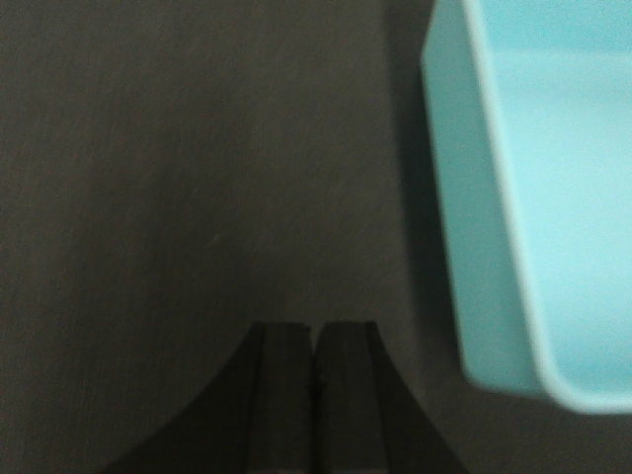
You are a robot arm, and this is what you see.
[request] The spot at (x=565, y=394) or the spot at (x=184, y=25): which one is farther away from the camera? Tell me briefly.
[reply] Farther: the spot at (x=184, y=25)
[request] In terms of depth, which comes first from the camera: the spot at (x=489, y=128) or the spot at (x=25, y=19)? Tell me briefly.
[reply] The spot at (x=489, y=128) is the nearer one.
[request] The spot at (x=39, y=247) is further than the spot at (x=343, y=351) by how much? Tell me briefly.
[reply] Around 6.8 in deeper.
